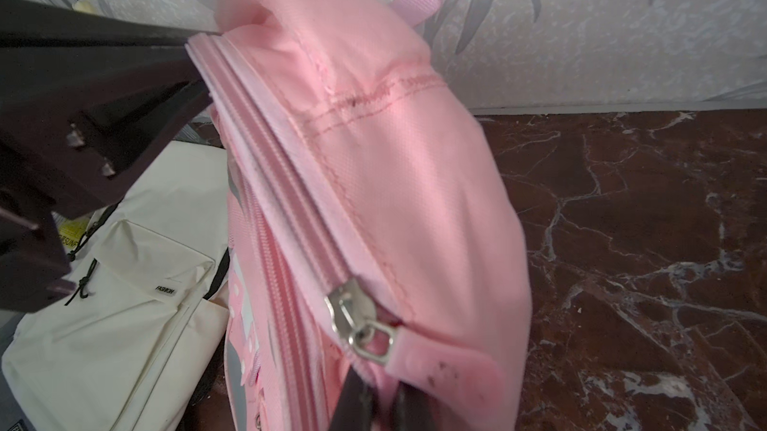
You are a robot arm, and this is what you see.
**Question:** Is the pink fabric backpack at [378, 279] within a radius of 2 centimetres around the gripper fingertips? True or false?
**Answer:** False

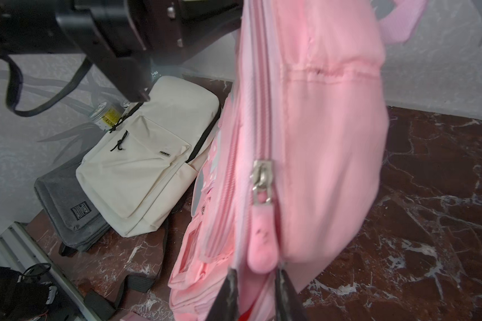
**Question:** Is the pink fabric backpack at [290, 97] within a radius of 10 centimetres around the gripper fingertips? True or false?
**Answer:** True

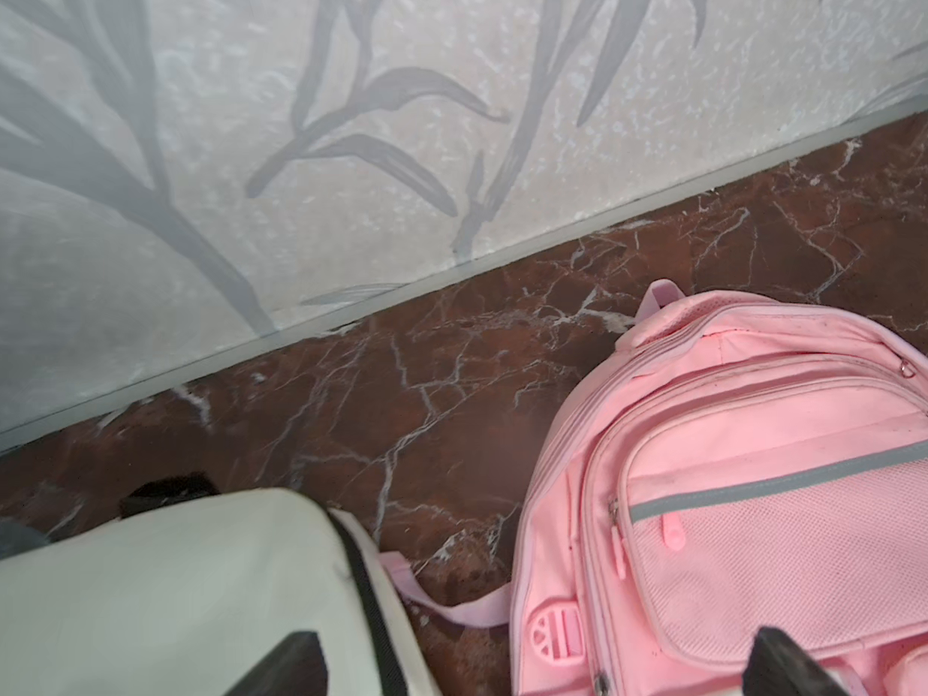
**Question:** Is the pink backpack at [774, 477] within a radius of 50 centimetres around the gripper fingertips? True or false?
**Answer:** True

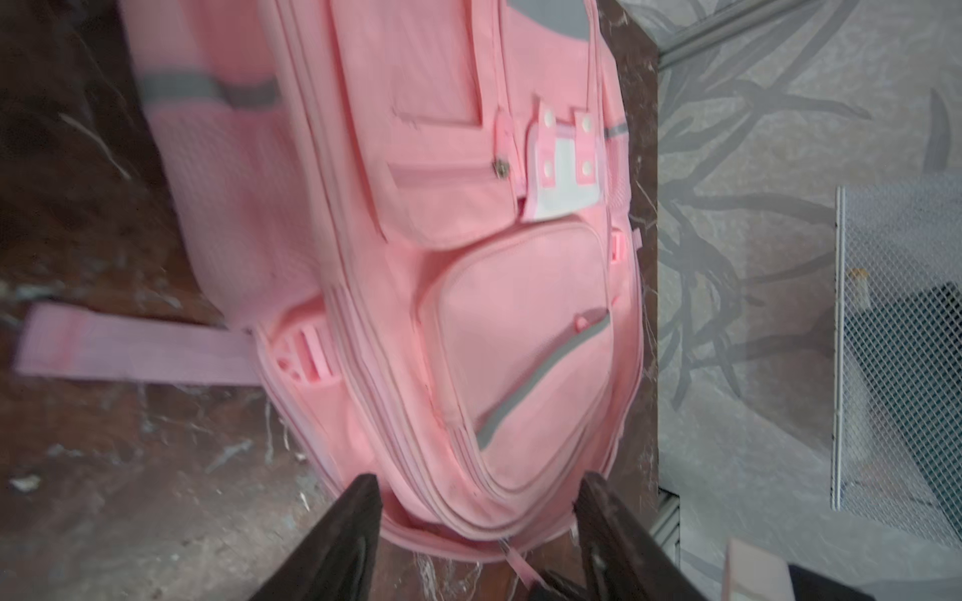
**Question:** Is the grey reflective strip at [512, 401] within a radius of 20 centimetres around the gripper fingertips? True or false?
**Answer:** True

